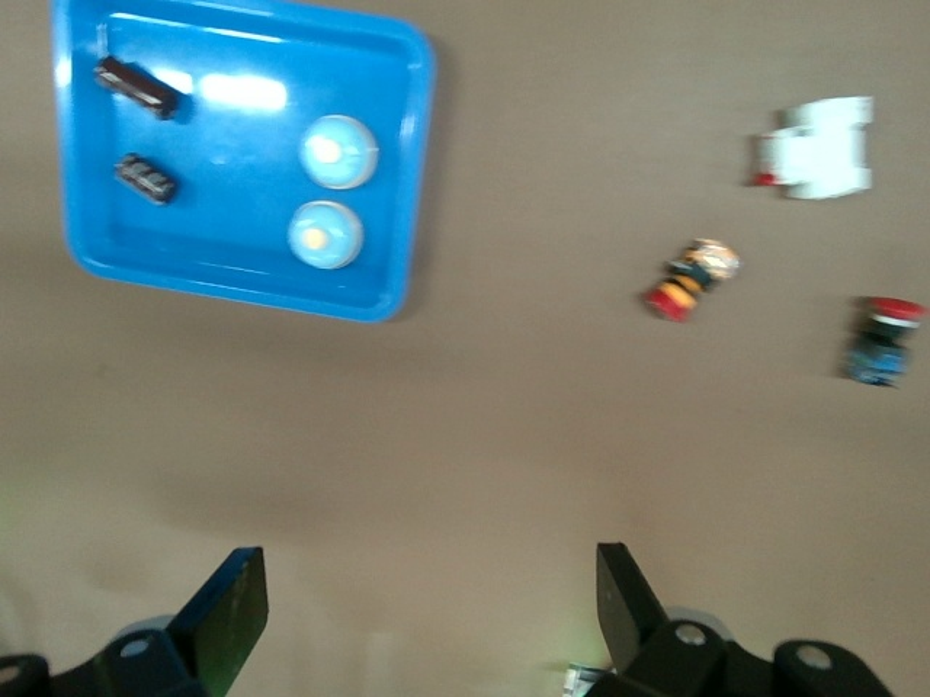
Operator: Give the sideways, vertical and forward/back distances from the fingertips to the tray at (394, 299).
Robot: Left 0.056 m / up 0.065 m / forward 0.381 m.
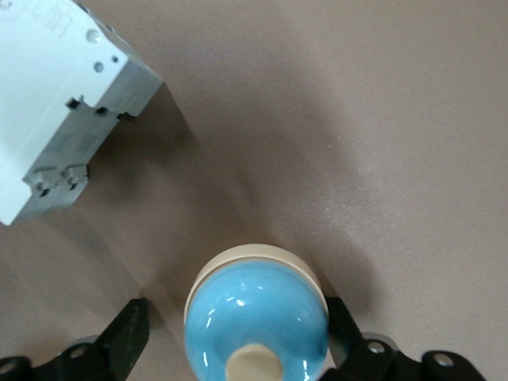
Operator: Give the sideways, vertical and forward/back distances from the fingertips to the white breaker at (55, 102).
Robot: Left 0.055 m / up 0.096 m / back 0.053 m.
